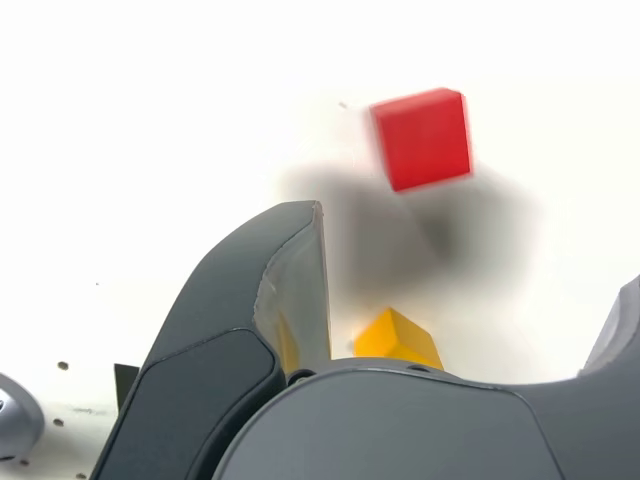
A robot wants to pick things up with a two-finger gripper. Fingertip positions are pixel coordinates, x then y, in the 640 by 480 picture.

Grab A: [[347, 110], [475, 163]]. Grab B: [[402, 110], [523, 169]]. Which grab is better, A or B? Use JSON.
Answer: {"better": "A", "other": "finger_hits_object"}

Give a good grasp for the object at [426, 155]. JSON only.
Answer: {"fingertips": [[357, 150], [474, 118]]}

